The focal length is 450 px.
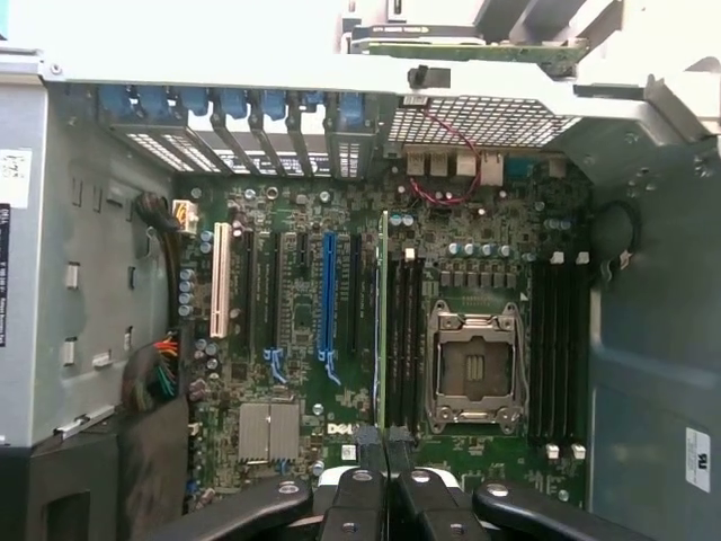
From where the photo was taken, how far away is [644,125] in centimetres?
22.1

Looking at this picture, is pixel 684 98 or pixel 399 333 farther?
pixel 399 333

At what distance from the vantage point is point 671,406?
0.260 m

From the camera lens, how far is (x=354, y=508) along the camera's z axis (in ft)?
0.278

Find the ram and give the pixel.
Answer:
(382, 316)

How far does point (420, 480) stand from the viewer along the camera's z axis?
3.93 inches

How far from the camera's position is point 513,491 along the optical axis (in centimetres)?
9.0

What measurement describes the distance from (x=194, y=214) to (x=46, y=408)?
0.558 ft

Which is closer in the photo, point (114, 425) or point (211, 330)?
point (114, 425)

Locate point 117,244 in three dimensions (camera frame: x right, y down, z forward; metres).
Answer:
(-0.146, -0.019, 0.266)

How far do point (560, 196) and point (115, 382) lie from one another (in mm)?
346

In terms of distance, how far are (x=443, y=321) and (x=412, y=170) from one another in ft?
0.386

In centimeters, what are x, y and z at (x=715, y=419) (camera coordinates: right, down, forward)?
(18.5, 7.5, 22.8)

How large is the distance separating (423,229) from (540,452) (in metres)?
0.195

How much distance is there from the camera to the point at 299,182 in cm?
34.9

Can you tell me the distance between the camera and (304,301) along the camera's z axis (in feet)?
1.135

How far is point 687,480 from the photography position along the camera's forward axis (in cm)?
24.6

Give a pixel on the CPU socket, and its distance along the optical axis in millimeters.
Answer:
(473,366), 345 millimeters

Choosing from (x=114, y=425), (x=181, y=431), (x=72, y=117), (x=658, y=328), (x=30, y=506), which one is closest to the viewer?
(x=30, y=506)
